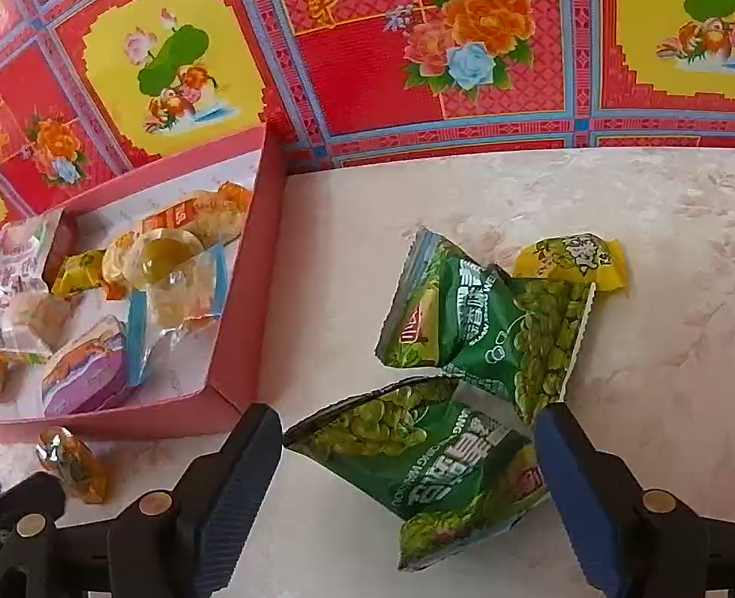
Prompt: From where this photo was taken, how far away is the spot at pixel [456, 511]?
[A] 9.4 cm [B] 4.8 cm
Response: [A]

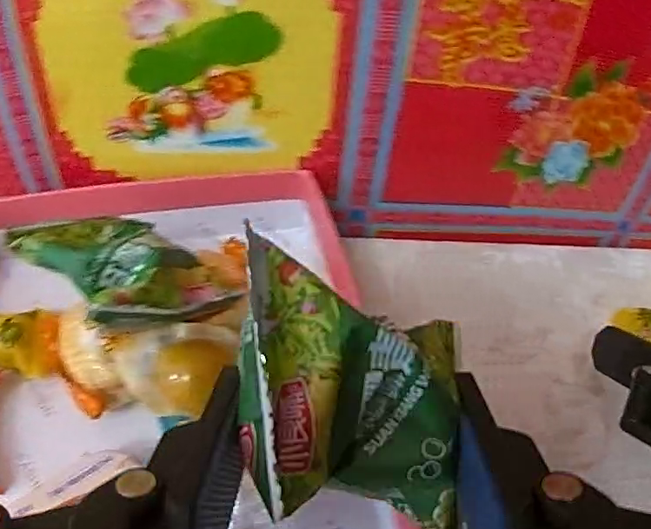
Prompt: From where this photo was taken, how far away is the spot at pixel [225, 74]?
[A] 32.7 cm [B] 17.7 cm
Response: [B]

